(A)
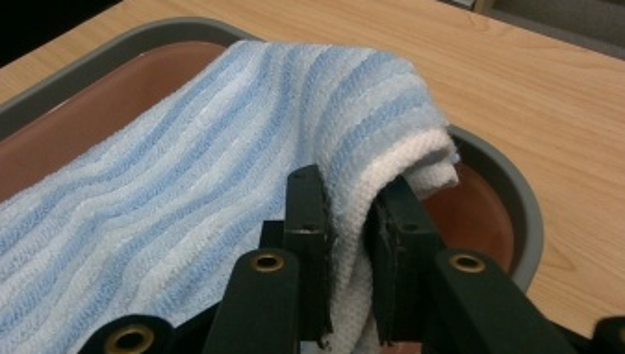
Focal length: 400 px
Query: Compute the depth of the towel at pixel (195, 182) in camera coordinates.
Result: 153 mm
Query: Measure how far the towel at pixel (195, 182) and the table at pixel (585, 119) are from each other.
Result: 251 mm
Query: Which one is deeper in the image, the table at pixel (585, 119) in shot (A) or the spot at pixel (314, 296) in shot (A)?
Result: The table at pixel (585, 119) in shot (A)
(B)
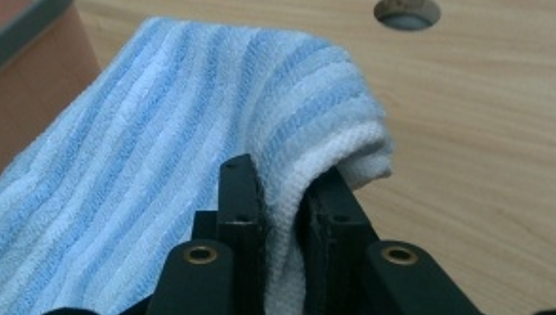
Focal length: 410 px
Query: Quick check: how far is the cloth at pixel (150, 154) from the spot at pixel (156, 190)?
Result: 13 mm
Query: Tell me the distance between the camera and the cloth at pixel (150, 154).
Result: 136 mm
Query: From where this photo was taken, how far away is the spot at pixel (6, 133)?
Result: 225 mm
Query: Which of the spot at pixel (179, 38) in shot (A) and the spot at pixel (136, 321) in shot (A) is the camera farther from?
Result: The spot at pixel (179, 38) in shot (A)
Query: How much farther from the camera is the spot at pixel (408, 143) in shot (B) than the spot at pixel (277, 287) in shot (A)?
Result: 192 mm
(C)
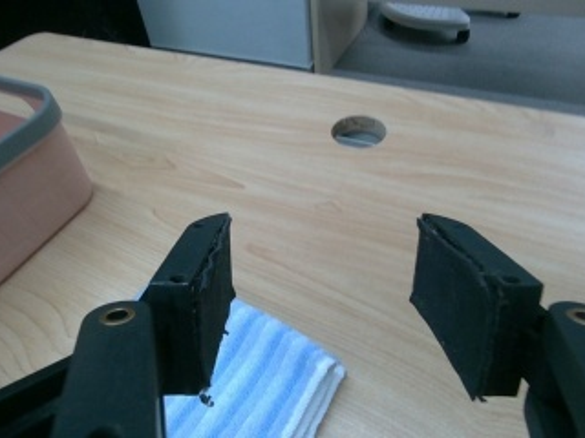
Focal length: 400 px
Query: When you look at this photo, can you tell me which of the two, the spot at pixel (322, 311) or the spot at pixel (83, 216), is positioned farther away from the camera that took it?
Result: The spot at pixel (83, 216)
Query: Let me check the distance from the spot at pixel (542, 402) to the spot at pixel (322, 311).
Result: 181 mm
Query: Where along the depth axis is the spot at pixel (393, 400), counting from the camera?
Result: 205 mm
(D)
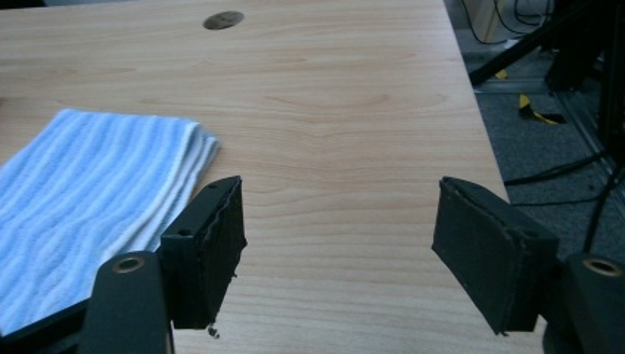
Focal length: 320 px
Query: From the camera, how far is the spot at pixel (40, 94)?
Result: 312 mm
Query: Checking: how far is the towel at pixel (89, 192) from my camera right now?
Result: 193 mm
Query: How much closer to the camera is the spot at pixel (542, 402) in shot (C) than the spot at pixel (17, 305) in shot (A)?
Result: 47 mm
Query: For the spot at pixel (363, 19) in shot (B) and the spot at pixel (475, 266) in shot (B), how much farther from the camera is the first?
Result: 123 mm
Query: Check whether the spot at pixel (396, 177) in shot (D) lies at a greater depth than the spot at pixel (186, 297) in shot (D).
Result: Yes
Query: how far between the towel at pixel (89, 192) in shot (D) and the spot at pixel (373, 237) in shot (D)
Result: 171 mm
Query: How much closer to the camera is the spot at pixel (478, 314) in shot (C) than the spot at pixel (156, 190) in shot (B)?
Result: 59 mm
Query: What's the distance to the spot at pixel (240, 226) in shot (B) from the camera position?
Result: 76 mm
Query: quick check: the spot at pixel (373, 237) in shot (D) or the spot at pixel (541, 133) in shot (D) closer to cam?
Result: The spot at pixel (373, 237) in shot (D)
